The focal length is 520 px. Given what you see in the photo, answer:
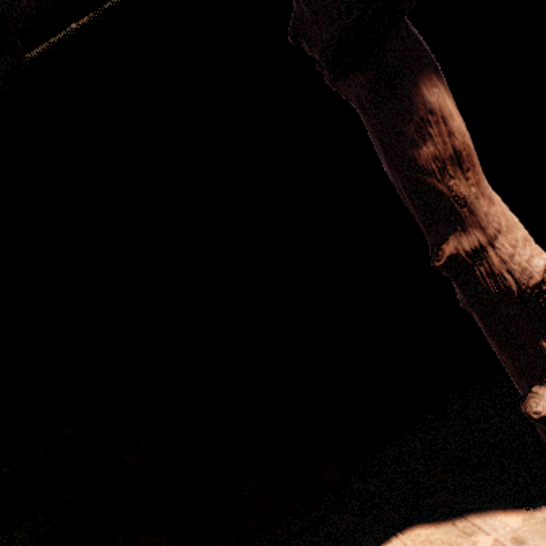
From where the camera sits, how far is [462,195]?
1.79 metres

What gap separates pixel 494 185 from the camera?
390 centimetres

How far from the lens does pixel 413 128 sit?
179cm

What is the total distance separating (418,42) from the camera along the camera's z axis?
1.79 m

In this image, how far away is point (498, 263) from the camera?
1808 mm

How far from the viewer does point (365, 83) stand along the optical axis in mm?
1785

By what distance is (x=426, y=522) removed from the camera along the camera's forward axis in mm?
2261

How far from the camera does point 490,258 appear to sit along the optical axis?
5.96 feet

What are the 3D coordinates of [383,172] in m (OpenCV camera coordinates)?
(0.74, -0.65, 3.74)

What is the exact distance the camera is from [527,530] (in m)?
1.92
